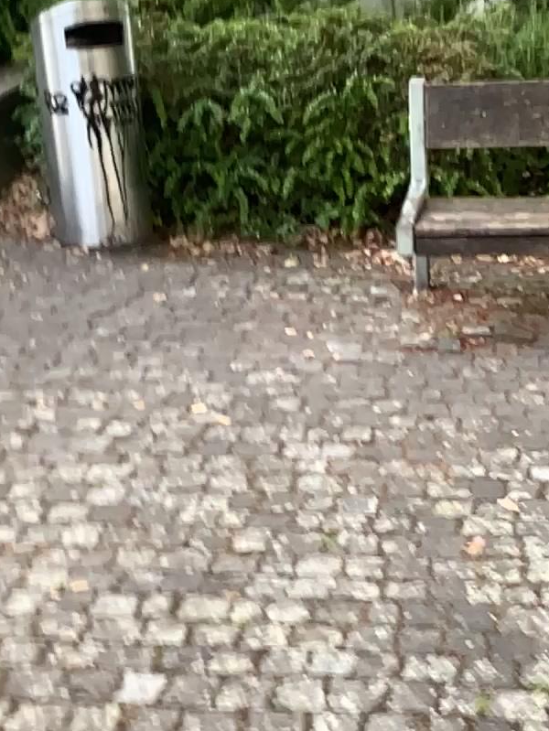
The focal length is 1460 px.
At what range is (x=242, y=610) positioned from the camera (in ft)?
9.76

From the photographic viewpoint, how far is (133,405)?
411cm

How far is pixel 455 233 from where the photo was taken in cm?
453

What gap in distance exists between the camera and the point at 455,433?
3818 mm

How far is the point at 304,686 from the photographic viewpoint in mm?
2693

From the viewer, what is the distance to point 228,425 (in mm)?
3927

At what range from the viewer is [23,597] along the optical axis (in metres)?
3.08

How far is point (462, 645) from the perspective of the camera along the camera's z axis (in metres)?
2.80

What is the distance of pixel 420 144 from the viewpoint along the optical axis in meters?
4.78
